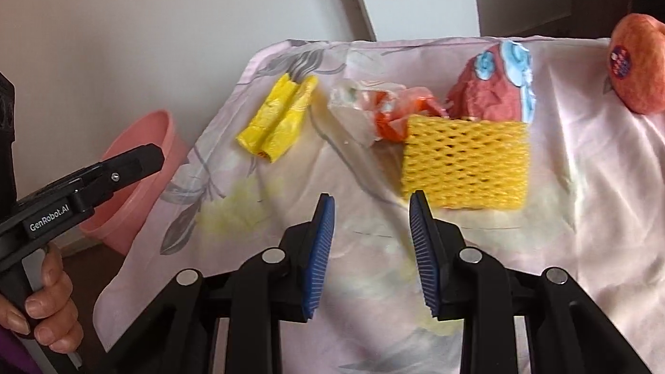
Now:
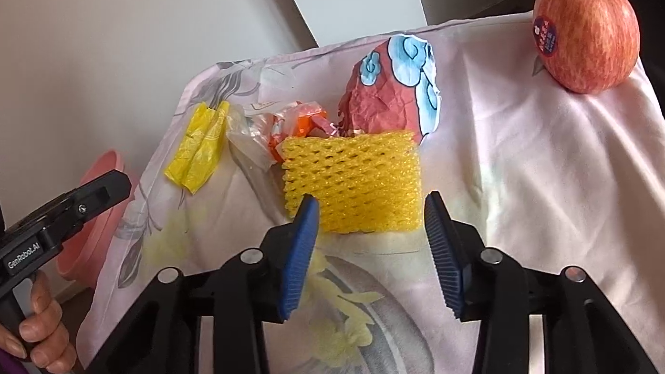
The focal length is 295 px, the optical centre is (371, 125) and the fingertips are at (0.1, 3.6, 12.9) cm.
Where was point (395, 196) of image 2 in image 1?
[509, 176]
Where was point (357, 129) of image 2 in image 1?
[473, 116]
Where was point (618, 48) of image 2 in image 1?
out of view
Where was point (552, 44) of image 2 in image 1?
[626, 70]
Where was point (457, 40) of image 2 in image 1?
[543, 54]
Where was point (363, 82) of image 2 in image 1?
[479, 76]
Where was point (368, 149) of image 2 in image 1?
[491, 133]
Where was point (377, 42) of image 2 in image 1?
[474, 43]
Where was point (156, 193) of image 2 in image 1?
[219, 159]
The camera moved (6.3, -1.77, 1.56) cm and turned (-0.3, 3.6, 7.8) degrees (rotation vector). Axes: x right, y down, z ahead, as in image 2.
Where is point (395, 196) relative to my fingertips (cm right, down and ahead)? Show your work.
Same point in image 1: (509, 176)
Lens distortion: too large to triangulate
Depth by eye ≈ 14.9 cm
Right of the camera = (x − centre x) × depth / focal length = (395 − 371) × 14.9 / 295 = 1.2 cm
Down from the camera = (y − centre y) × depth / focal length = (196 − 125) × 14.9 / 295 = 3.6 cm
From the fingertips = (right, down, depth) − fingertips = (1.2, 3.6, 14.9) − (0.1, 3.6, 12.9) = (1.1, 0.0, 2.0) cm
Between the fingers? no
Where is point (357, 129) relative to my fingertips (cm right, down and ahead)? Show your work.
Same point in image 1: (473, 116)
Lens distortion: small
Corrected for the turn = (473, 116) rotated by (0.3, -3.6, -7.8) degrees = (451, 102)
Parallax in x = 451 − 357 = 94 px
Pixels from centre = 451 − 371 = 80 px
Depth = (focal length × move right − pixels from centre × move ahead) / parallax = (295 × 6.3 − 80 × 1.56) / 94 = (1858.5 − 124.8) / 94 = 1733.7 / 94 = 18.4 cm
Right of the camera = (x − centre x) × depth / focal length = (357 − 371) × 18.4 / 295 = -0.9 cm
Down from the camera = (y − centre y) × depth / focal length = (129 − 125) × 18.4 / 295 = 0.2 cm
From the fingertips = (right, down, depth) − fingertips = (-0.9, 0.2, 18.4) − (0.1, 3.6, 12.9) = (-1.0, -3.4, 5.5) cm
Between the fingers? no
